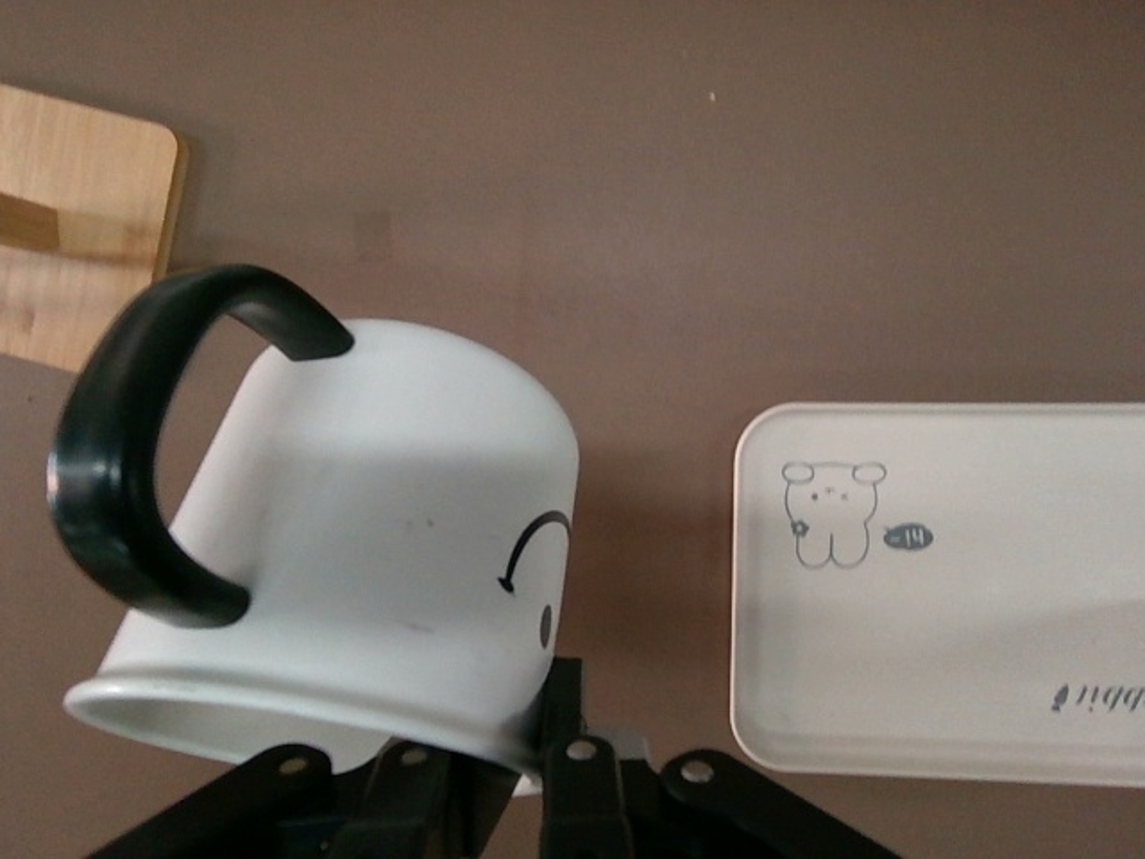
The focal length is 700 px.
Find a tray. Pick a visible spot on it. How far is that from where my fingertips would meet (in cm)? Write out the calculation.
Where the fingertips would meet: at (534, 699), depth ~ 16.4 cm
Tray: at (940, 559), depth ~ 40.1 cm
Forward = object depth - fingertip depth = 40.1 - 16.4 = 23.7 cm
Right of the fingertips ~ 22.1 cm
Down from the fingertips ~ 0.9 cm
Total distance = sqrt(forward**2 + right**2 + down**2) = sqrt(23.7**2 + 22.1**2 + 0.9**2) = 32.4 cm
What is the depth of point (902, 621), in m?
0.405
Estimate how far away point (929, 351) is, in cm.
39.5
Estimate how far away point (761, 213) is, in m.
0.398
